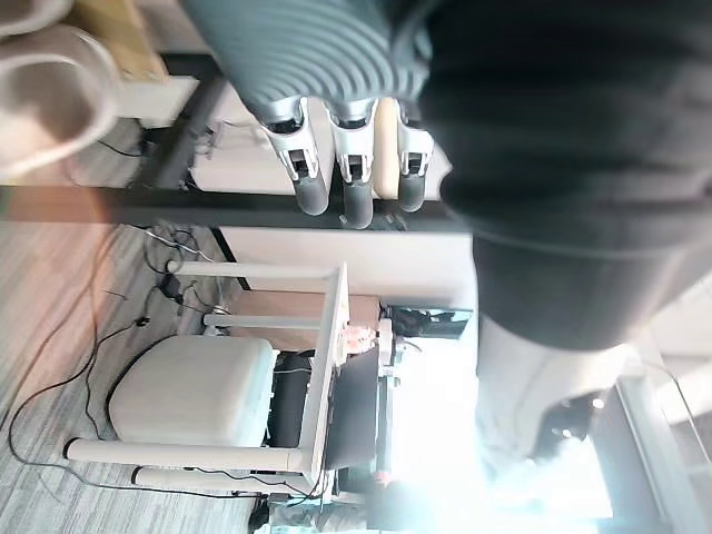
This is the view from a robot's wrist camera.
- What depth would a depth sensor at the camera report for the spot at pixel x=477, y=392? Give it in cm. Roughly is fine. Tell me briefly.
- The range from the camera to the spot at pixel x=477, y=392 is 9cm.
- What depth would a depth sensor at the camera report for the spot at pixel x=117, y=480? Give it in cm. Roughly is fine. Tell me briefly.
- The range from the camera to the spot at pixel x=117, y=480 is 104cm.
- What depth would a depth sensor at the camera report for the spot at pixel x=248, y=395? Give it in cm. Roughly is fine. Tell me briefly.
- The range from the camera to the spot at pixel x=248, y=395 is 108cm.
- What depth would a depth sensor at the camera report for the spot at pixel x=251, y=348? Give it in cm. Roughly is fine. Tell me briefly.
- The range from the camera to the spot at pixel x=251, y=348 is 115cm.
